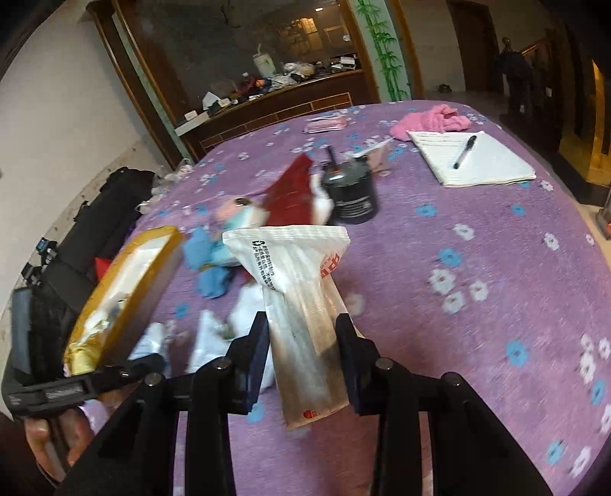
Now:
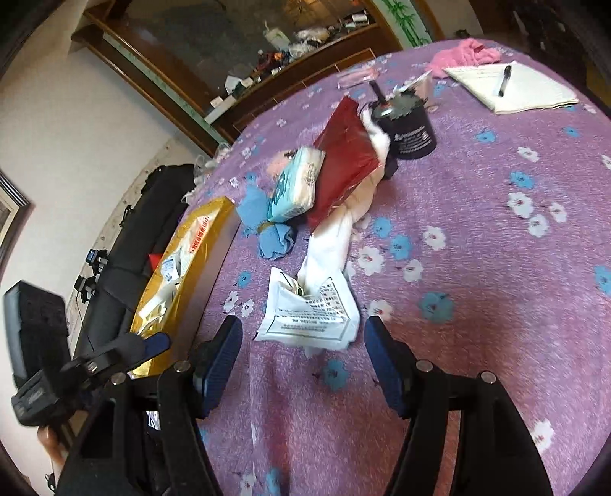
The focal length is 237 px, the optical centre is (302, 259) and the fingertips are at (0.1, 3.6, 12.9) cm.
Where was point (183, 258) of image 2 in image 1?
[129, 276]
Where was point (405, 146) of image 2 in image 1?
[346, 212]
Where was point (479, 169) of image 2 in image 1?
[410, 243]
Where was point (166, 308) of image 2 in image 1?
[108, 322]
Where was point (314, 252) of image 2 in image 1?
[245, 301]
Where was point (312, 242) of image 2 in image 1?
[244, 291]
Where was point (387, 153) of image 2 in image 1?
[327, 217]
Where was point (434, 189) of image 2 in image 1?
[362, 257]
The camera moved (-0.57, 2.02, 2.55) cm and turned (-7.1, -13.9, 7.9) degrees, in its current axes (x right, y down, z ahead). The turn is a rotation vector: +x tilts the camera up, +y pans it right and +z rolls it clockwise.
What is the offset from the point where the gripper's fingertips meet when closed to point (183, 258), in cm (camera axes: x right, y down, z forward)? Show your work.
Same point in image 1: (129, 276)
Lens distortion: too large to triangulate
Depth ≈ 31.3 cm
Right of the camera ≈ -17.4 cm
Down from the camera ≈ -0.1 cm
From the fingertips = (right, down, depth) - fingertips = (-17.4, -0.1, 31.3) - (0.1, 3.6, 12.9) = (-17.5, -3.7, 18.4) cm
If I closed now, would that point be between the fingertips? no
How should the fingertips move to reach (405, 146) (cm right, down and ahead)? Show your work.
Same point in image 1: (346, 212)
Lens distortion: too large to triangulate
Depth ≈ 19.0 cm
Right of the camera ≈ 9.7 cm
Down from the camera ≈ -10.7 cm
From the fingertips = (right, down, depth) - fingertips = (9.7, -10.7, 19.0) - (0.1, 3.6, 12.9) = (9.6, -14.3, 6.1) cm
If I closed now, would that point be between the fingertips? no
